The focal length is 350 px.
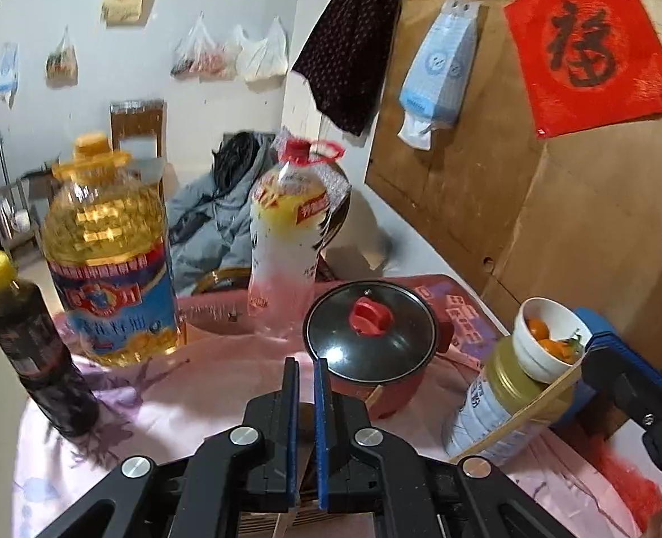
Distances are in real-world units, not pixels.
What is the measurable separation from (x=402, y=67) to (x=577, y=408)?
1.011 metres

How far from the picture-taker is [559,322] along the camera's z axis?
36.6 cm

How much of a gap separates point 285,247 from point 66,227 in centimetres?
26.7

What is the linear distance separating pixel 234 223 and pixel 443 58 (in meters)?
0.724

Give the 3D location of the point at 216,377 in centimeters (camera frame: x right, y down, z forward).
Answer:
(-16.3, 15.7, 46.4)

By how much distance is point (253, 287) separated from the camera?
499 millimetres

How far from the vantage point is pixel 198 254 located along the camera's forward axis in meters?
0.950

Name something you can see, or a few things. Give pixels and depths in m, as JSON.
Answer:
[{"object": "oil jug", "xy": [110, 259], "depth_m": 0.322}, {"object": "lid", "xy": [373, 338], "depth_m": 0.406}, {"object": "wooden utensil holder", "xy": [305, 519], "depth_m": 0.287}, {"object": "dark sauce bottle", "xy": [34, 349], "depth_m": 0.252}, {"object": "drink bottle", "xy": [285, 242], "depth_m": 0.426}]

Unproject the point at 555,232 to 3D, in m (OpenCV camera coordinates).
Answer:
(0.436, -0.073, 0.571)

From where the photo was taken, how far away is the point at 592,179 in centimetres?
47.4

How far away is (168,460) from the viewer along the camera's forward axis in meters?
0.352

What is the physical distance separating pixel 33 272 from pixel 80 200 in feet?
6.394

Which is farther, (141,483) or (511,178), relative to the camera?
(511,178)

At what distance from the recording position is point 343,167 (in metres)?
1.401

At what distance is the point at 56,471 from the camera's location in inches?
11.07

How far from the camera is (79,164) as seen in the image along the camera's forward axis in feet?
0.936

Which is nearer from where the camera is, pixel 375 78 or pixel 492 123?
pixel 492 123

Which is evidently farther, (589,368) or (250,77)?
(250,77)
